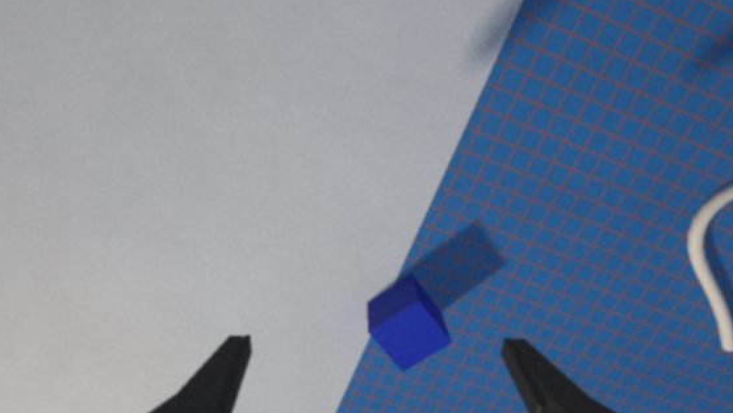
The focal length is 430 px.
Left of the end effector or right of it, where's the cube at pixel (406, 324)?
Right.

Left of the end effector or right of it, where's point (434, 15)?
Right.

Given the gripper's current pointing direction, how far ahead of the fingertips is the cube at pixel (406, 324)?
5.3 cm.

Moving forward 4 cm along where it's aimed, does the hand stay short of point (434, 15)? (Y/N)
Y.

